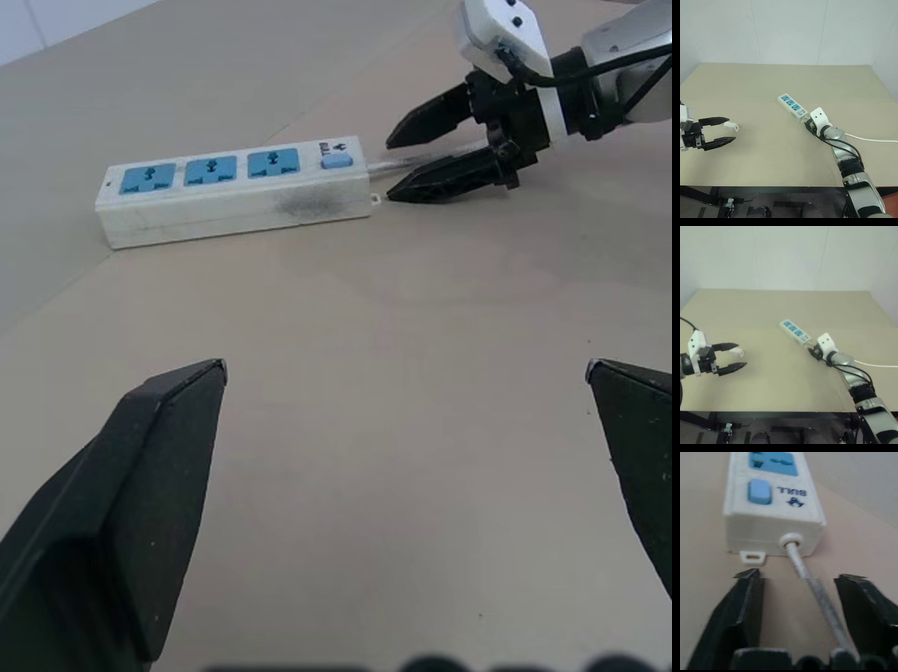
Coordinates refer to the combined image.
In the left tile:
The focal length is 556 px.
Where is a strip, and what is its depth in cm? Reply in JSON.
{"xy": [236, 189], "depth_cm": 34.7}
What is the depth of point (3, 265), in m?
0.347
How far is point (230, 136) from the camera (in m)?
0.442
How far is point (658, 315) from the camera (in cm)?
28.8
